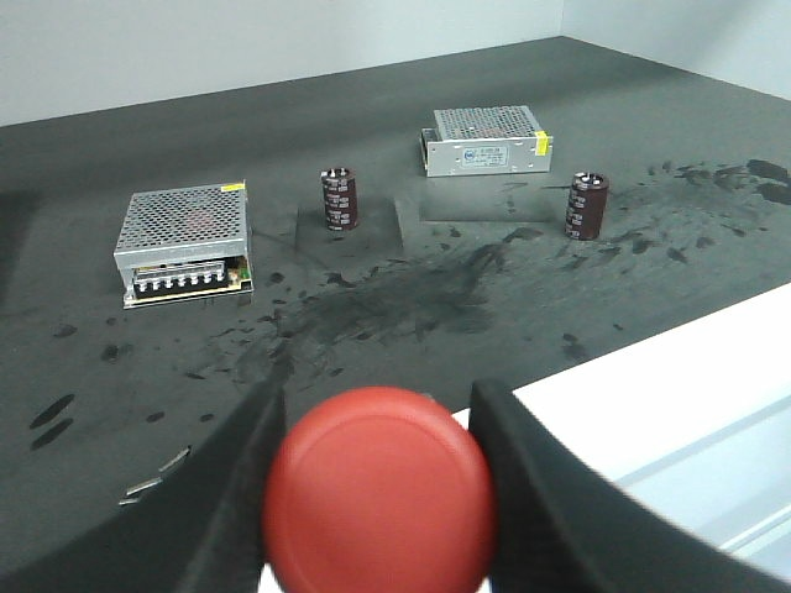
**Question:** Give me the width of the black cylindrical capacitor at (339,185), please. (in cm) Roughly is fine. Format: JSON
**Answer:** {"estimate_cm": 3}

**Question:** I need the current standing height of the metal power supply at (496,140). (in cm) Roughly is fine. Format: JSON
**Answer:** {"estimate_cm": 4}

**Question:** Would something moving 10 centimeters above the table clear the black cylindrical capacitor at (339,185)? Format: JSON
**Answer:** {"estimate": true}

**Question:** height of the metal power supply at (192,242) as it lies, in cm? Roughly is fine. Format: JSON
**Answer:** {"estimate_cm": 4}

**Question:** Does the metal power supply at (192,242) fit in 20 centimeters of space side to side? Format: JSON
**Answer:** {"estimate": true}

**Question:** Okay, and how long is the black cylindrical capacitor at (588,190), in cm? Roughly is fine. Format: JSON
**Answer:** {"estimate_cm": 6}

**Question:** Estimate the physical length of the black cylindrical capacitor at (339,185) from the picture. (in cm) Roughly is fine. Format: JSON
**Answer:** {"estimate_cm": 6}

